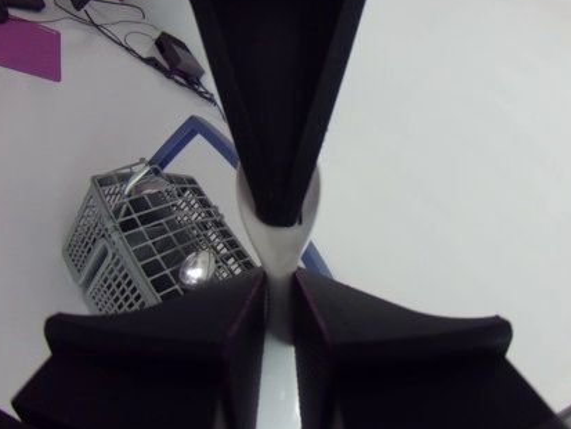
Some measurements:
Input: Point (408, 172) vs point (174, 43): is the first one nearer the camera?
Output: yes
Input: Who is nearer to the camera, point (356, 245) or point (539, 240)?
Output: Closer: point (539, 240)
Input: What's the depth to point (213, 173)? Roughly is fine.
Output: Around 68 cm.
